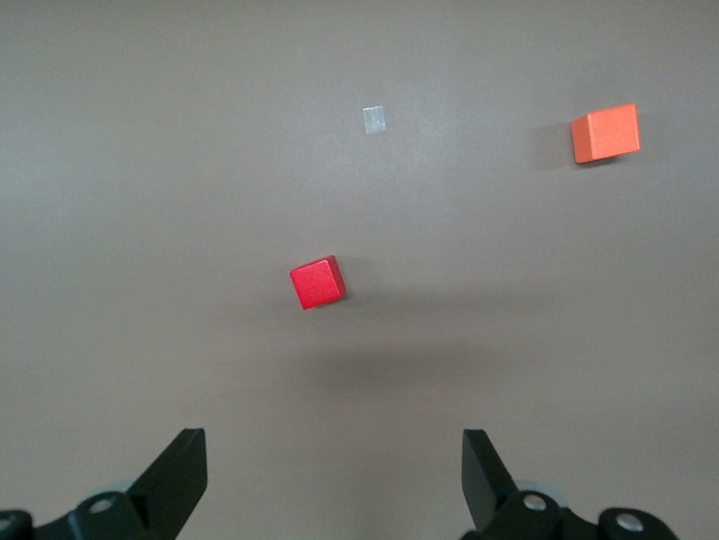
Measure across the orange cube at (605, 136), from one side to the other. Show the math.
Physical size ≈ 5.1 cm
Edges: (600, 110), (610, 158)
Size in pixels = √((610 - 600)² + (158 - 110)²) = 49 px
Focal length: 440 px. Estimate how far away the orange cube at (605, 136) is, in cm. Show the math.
Distance from the camera = focal length · physical size / size in pixels = 440 · 5.1 / 49 = 45.8 cm
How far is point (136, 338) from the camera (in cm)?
58.2
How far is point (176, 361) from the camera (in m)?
0.583
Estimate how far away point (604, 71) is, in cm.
48.5
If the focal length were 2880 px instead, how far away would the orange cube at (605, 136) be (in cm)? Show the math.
Distance from the camera = focal length · physical size / size in pixels = 2880 · 5.1 / 49 = 299.8 cm
